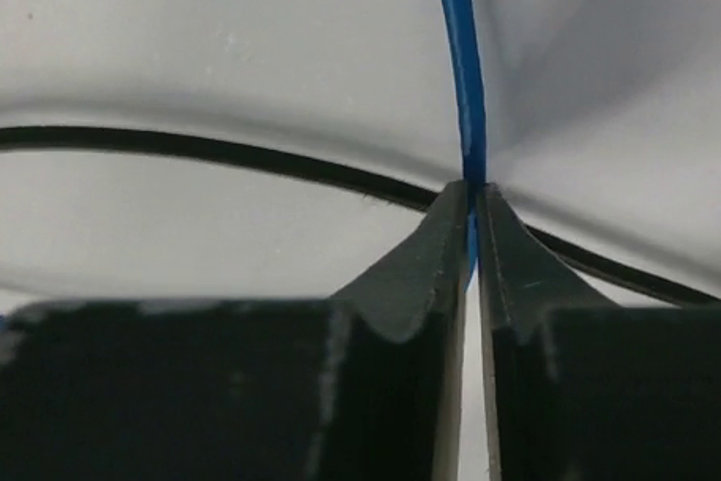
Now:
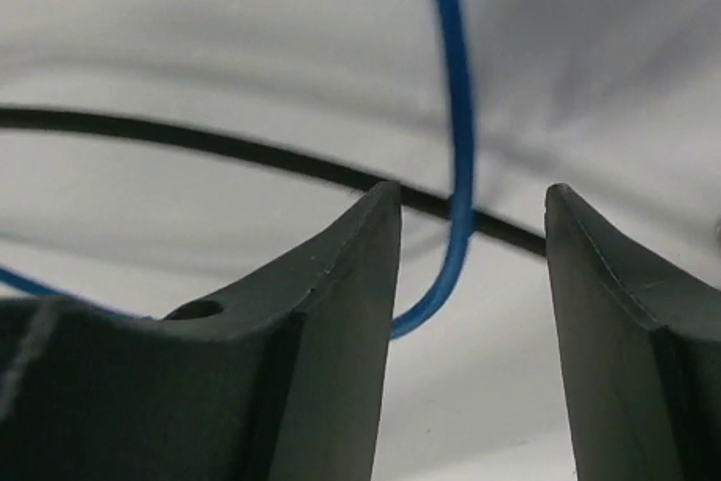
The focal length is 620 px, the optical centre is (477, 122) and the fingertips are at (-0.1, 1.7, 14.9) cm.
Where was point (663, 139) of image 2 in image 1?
[675, 169]
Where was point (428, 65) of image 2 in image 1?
[431, 102]
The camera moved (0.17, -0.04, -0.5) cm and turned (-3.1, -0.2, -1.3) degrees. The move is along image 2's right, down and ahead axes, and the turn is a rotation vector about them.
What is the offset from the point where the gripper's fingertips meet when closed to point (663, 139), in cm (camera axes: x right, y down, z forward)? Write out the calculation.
In image 1: (675, 169)
Lens distortion: small
With the camera's turn undone = (675, 169) rotated by (3.1, 0.2, 1.3) degrees = (676, 140)
Shift in x = 676 − 663 = 13 px
Pixels from centre = 676 − 477 = 199 px
Depth = (focal length × move right − pixels from centre × move ahead) / shift = (620 × 0.17 − 199 × (-0.5)) / 13 = (105.4 − (-99.5)) / 13 = 204.9 / 13 = 15.8 cm
Right of the camera = (x − centre x) × depth / focal length = (663 − 477) × 15.8 / 620 = 4.7 cm
Down from the camera = (y − centre y) × depth / focal length = (139 − 122) × 15.8 / 620 = 0.4 cm
From the fingertips = (right, down, depth) − fingertips = (4.7, 0.4, 15.8) − (-0.1, 1.7, 14.9) = (4.8, -1.3, 0.9) cm
Between the fingers? maybe
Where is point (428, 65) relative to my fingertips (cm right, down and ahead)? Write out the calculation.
In image 1: (431, 102)
Lens distortion: small
With the camera's turn undone = (431, 102) rotated by (3.1, 0.2, 1.3) degrees = (434, 67)
Shift in x = 434 − 428 = 6 px, too small to triangulate
Depth ≈ 15.2 cm
Right of the camera = (x − centre x) × depth / focal length = (428 − 477) × 15.2 / 620 = -1.2 cm
Down from the camera = (y − centre y) × depth / focal length = (65 − 122) × 15.2 / 620 = -1.4 cm
From the fingertips = (right, down, depth) − fingertips = (-1.2, -1.4, 15.2) − (-0.1, 1.7, 14.9) = (-1.1, -3.1, 0.3) cm
Between the fingers? no
